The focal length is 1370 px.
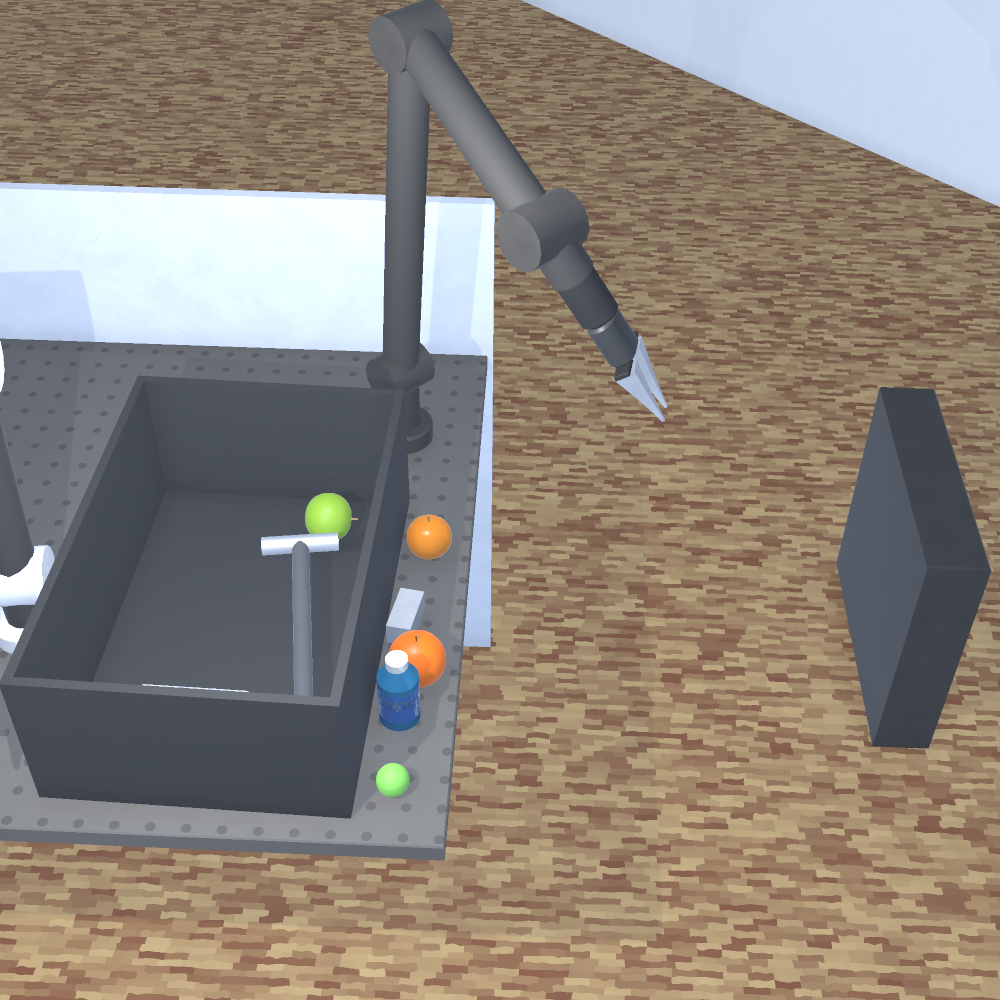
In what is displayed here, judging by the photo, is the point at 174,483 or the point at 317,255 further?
the point at 317,255

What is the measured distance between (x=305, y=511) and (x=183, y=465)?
20.3cm

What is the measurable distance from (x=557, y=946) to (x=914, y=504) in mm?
1045

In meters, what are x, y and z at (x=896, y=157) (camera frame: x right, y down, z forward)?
(1.336, -1.154, 4.614)

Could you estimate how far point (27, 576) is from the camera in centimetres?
184.7

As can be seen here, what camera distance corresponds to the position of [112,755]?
167.2 centimetres

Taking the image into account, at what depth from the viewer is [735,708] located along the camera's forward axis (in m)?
2.861

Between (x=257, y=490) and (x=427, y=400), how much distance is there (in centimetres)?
36.1

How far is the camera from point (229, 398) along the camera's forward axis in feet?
6.695

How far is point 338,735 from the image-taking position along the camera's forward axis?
1.612 m

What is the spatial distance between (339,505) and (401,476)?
103 millimetres

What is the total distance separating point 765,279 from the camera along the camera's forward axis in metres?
4.078

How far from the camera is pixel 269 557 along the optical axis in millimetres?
2066

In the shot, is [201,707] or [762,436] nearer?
[201,707]

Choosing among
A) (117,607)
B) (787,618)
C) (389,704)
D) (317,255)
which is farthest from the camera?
(787,618)

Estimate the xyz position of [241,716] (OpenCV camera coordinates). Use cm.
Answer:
(-30.2, 25.3, 160.2)

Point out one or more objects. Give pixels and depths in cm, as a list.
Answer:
- hammer [301,596]: 189.8 cm
- bottle [398,692]: 177.4 cm

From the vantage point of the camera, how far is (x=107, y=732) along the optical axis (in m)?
1.642
